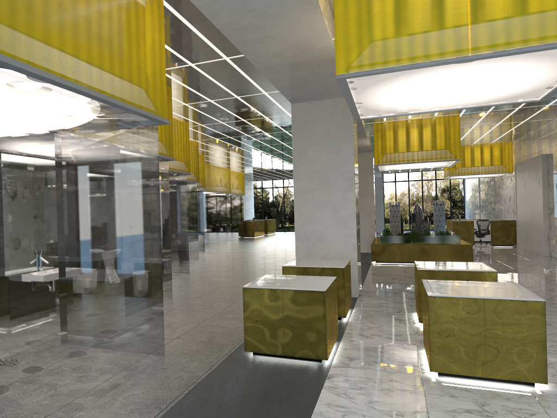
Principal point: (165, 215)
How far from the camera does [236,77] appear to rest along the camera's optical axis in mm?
12166

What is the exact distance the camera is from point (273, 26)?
7.57m

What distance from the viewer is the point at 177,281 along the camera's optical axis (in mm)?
16147

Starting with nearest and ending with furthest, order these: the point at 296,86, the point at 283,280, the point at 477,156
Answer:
the point at 283,280 < the point at 296,86 < the point at 477,156

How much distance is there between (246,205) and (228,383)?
148 feet

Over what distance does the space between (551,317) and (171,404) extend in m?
8.85

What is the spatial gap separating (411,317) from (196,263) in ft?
41.3

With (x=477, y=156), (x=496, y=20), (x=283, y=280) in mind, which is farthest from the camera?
(x=477, y=156)

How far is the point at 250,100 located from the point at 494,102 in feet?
24.9

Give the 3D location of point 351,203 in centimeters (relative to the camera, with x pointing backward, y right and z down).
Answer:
(-1241, 497, -33)

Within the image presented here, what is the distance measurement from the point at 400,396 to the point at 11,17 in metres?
6.25

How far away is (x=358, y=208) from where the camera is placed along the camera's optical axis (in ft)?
43.4

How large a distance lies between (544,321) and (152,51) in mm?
6464

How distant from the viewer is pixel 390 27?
5.97m

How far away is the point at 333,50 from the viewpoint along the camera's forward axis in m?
8.80

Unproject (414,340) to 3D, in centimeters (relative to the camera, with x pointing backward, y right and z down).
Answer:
(-822, 440, 220)

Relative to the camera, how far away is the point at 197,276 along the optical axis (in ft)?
56.6

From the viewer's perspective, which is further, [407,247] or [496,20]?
[407,247]

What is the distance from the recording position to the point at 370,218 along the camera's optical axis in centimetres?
2484

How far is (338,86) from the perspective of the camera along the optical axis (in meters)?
11.4

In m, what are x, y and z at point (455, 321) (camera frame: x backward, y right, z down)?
(-6.23, 3.87, 1.42)

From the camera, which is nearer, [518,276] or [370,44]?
[370,44]

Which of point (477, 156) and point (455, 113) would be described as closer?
point (455, 113)
